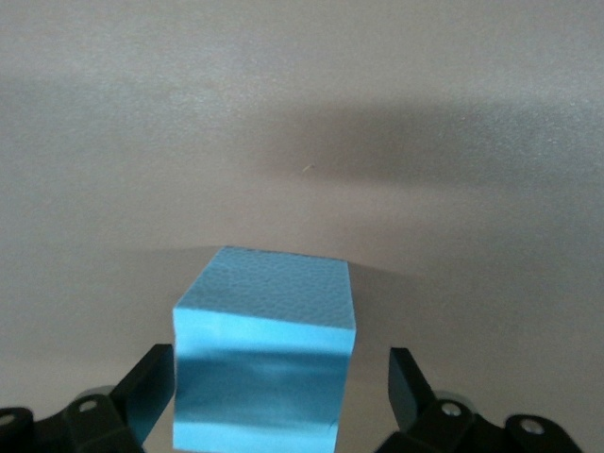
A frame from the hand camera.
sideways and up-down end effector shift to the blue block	Left 0.002 m and up 0.036 m
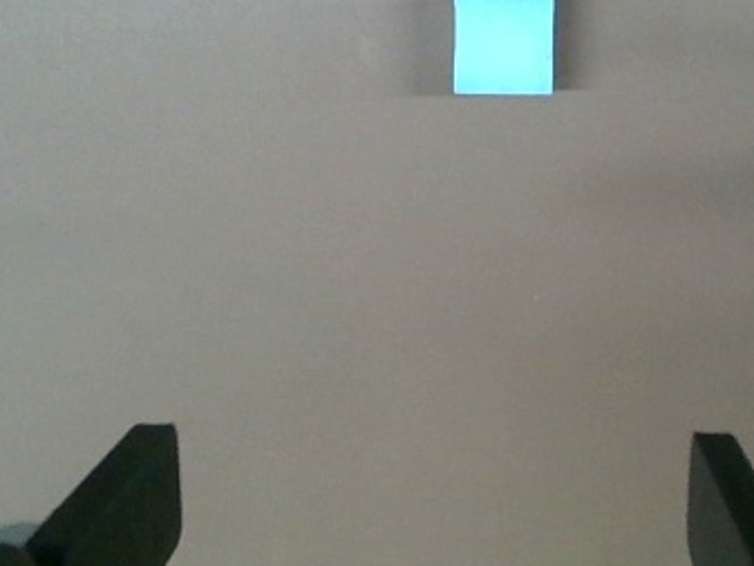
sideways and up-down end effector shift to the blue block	Right 0.016 m and up 0.108 m
